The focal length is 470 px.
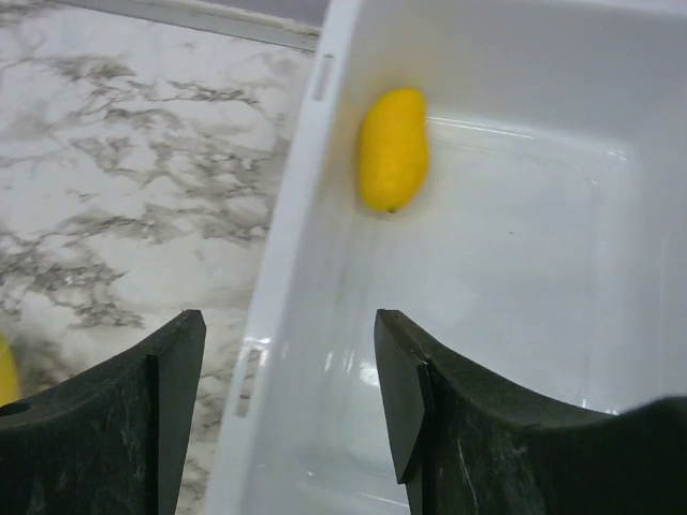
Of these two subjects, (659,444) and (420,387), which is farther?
(420,387)

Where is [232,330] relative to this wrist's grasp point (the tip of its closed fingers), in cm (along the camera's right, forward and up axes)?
(-8.4, 26.6, -4.7)

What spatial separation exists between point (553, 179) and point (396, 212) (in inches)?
6.02

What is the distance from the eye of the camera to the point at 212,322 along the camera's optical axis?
0.417m

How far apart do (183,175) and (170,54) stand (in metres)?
0.150

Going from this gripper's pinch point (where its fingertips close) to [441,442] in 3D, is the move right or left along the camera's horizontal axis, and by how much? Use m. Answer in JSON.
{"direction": "right", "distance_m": 0.035}

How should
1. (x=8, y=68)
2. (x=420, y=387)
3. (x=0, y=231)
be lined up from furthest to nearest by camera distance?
(x=8, y=68)
(x=0, y=231)
(x=420, y=387)

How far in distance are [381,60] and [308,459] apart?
13.63 inches

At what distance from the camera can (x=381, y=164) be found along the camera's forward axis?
1.325ft

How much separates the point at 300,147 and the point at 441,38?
0.565 ft

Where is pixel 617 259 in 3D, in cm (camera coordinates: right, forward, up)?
(24.6, 43.3, -0.1)

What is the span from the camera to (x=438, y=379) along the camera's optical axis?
91 millimetres

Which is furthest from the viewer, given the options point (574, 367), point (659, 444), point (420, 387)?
point (574, 367)

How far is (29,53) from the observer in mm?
498

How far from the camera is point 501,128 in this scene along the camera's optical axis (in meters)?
0.468

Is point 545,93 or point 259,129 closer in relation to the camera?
point 545,93

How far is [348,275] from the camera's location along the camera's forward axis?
0.428m

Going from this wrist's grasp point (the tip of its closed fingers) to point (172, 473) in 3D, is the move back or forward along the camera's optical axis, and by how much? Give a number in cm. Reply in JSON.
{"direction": "back", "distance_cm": 3.7}

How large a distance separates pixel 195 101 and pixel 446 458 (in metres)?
0.479

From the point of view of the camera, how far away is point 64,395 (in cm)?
7.8

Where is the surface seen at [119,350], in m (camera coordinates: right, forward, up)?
(-0.204, 0.409, -0.085)

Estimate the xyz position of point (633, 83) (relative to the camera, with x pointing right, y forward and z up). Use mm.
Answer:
(236, 394, 142)

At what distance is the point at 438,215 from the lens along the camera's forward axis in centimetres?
44.4

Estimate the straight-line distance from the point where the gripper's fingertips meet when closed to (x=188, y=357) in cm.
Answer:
3.5

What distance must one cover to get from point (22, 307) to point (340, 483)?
1.100 ft

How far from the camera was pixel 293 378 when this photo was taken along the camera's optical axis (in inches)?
15.77
